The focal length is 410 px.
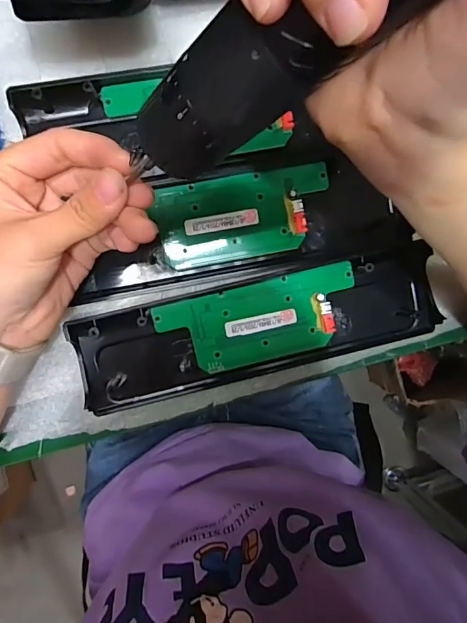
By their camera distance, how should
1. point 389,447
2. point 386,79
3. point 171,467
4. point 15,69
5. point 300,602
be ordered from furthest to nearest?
point 389,447
point 171,467
point 15,69
point 300,602
point 386,79

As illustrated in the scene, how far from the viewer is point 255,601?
0.246 m

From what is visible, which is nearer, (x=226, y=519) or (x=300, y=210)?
(x=300, y=210)

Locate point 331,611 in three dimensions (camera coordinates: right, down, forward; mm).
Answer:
(51, 156, 216)

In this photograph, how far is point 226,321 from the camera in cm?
28.0

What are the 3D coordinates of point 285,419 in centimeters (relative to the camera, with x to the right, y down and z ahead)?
(5.7, 11.8, 45.3)

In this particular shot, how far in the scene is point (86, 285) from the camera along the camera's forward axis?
280mm

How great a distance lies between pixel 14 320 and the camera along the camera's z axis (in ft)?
0.678

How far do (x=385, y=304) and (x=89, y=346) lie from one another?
0.690ft

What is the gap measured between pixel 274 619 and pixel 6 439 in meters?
0.205

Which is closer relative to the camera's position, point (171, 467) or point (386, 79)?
point (386, 79)

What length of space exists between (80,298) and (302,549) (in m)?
0.214

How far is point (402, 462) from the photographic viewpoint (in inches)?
44.83

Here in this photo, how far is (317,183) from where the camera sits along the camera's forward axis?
279 mm

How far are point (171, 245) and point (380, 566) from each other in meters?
0.228

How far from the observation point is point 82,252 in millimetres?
234

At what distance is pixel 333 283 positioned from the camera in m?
0.286

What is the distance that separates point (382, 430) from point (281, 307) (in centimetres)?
101.0

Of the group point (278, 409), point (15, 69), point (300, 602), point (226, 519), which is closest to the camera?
point (300, 602)

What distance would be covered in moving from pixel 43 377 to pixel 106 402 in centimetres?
4.5

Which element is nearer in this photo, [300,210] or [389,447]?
[300,210]

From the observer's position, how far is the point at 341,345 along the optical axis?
0.300 meters

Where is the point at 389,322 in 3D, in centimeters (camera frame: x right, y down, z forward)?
(11.4, 0.8, 30.2)
